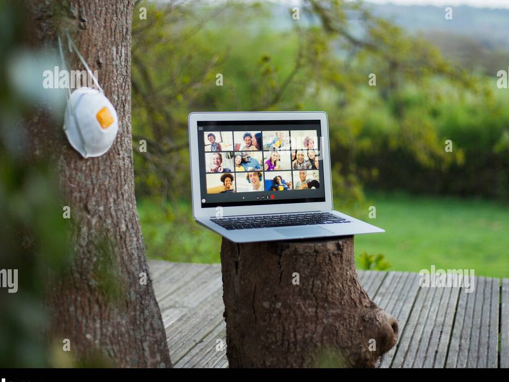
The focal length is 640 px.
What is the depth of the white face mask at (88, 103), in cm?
184.2
